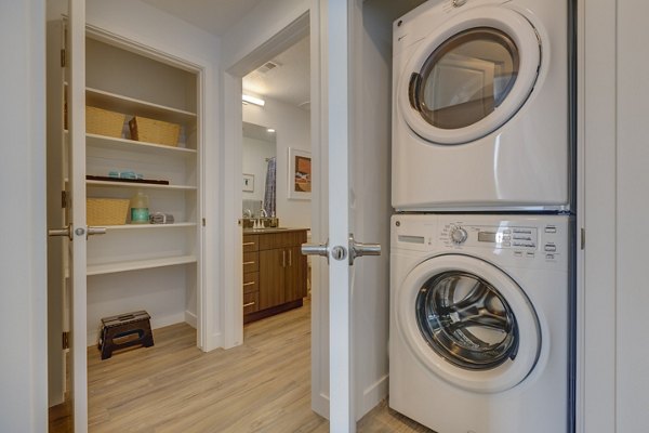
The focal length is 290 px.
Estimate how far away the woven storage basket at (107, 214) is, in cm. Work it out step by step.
Edges: (86, 212), (128, 212)
Real size ≈ 29.5 cm
Apparent size = 128 - 86 = 42 px
Depth = focal length * real size / apparent size = 290 * 29.5 / 42 = 203.7 cm
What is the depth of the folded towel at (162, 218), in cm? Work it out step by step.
Edges: (150, 218), (174, 218)
Real size ≈ 19.6 cm
Apparent size = 174 - 150 = 24 px
Depth = focal length * real size / apparent size = 290 * 19.6 / 24 = 236.8 cm
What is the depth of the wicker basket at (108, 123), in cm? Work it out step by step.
Edges: (85, 119), (123, 126)
Real size ≈ 26.8 cm
Apparent size = sqrt((123 - 85)^2 + (126 - 119)^2) = 39 px
Depth = focal length * real size / apparent size = 290 * 26.8 / 39 = 199.3 cm
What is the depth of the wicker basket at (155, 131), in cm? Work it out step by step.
Edges: (128, 126), (180, 136)
Real size ≈ 39.8 cm
Apparent size = sqrt((180 - 128)^2 + (136 - 126)^2) = 53 px
Depth = focal length * real size / apparent size = 290 * 39.8 / 53 = 217.8 cm
